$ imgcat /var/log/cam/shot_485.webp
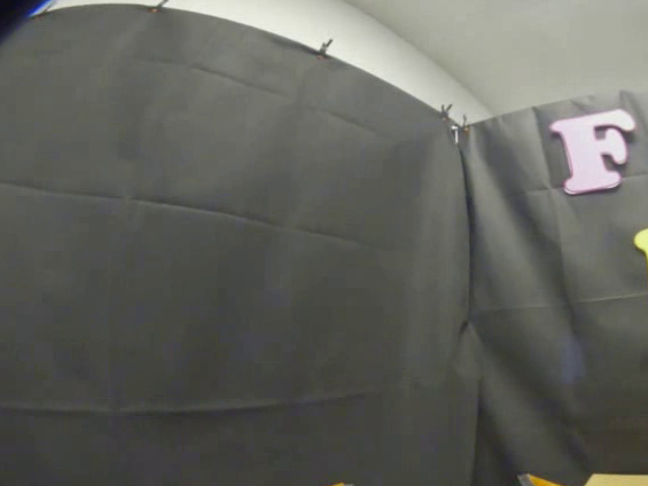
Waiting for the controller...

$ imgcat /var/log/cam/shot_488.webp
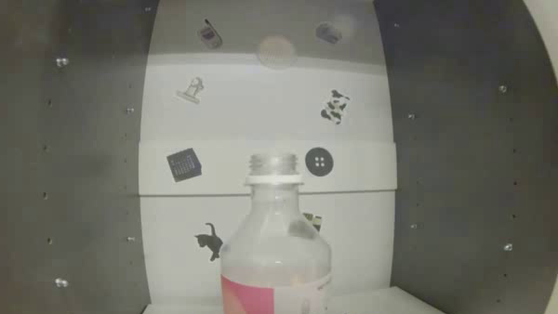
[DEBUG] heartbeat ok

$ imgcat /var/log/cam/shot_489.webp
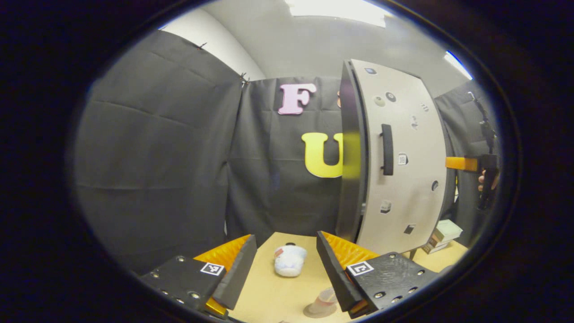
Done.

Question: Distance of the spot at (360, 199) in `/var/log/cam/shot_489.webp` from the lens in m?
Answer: roughly 0.367 m

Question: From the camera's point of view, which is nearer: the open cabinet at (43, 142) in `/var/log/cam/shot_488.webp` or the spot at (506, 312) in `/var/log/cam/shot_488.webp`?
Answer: the open cabinet at (43, 142) in `/var/log/cam/shot_488.webp`

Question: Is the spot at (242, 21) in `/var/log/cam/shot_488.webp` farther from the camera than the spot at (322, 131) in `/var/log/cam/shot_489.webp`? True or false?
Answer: false

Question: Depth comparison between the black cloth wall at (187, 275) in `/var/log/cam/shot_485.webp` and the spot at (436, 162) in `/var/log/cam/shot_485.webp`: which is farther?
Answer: the spot at (436, 162) in `/var/log/cam/shot_485.webp`

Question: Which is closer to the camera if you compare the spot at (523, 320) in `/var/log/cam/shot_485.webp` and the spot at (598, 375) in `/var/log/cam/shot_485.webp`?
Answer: the spot at (598, 375) in `/var/log/cam/shot_485.webp`

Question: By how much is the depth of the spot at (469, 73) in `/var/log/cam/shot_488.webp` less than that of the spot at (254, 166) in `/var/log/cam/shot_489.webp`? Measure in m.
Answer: 0.736 m

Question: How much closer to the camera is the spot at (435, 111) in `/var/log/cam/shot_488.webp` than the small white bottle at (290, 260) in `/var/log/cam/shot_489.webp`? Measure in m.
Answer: 0.105 m

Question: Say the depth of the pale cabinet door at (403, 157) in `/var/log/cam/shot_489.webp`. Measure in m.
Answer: roughly 0.316 m

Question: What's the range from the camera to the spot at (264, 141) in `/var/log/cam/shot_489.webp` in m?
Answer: roughly 1.026 m

